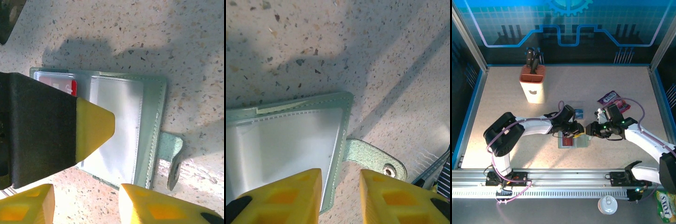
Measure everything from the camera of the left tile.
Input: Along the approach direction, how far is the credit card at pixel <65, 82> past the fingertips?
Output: 11.7 cm
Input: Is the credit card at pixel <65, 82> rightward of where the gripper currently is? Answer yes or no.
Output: No
